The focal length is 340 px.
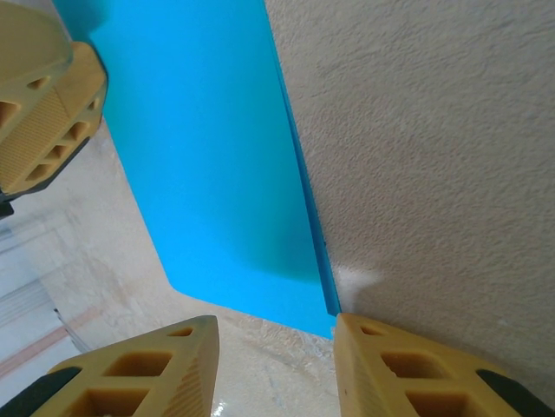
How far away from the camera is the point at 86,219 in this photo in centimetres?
22.9

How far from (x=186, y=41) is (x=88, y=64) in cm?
5.5

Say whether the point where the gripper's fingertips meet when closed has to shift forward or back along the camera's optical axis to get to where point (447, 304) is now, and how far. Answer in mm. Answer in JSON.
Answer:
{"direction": "back", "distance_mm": 21}

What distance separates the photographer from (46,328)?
0.647 m

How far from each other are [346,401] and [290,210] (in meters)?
0.049

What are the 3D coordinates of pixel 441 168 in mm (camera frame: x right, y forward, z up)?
(30, 62, 7)

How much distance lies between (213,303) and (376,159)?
0.352 feet

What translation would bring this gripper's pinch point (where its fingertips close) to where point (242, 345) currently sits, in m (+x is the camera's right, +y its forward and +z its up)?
(-0.015, 0.057, -0.027)

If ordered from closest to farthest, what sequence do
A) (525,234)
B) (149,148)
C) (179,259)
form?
(525,234) < (149,148) < (179,259)

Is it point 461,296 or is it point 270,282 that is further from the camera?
point 270,282

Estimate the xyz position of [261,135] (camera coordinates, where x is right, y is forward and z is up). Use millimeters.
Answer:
(-4, 87, 18)

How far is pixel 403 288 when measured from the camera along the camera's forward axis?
0.079 m

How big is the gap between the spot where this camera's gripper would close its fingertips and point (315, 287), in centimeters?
1.6

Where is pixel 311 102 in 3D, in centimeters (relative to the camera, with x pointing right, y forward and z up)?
(0.8, 7.4, 2.2)

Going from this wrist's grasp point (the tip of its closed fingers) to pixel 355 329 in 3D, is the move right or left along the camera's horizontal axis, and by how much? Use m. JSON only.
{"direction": "right", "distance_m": 0.018}

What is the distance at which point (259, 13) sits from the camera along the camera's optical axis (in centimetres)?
7.2

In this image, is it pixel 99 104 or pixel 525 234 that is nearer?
pixel 525 234

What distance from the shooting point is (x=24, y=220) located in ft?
1.347

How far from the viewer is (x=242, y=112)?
3.48 inches

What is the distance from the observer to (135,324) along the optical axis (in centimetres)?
26.5

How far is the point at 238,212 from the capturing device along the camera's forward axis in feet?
0.357

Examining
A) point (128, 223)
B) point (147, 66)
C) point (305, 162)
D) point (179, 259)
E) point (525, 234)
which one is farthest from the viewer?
point (128, 223)

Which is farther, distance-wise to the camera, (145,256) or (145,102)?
(145,256)

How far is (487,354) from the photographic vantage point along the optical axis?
7.2 cm

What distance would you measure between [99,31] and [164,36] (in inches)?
1.51

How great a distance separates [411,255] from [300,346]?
63mm

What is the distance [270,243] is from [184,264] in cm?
6.4
